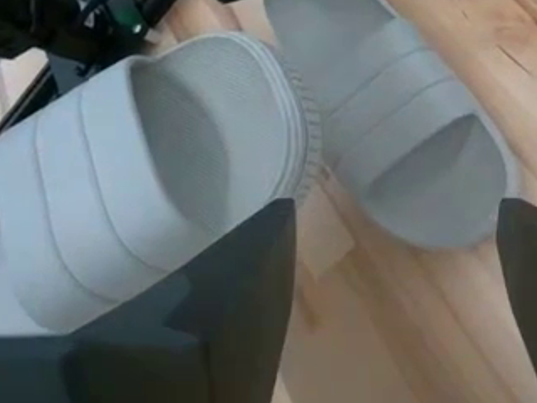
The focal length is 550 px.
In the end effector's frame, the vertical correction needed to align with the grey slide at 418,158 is 3 in down.
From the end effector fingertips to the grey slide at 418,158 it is 9 in.
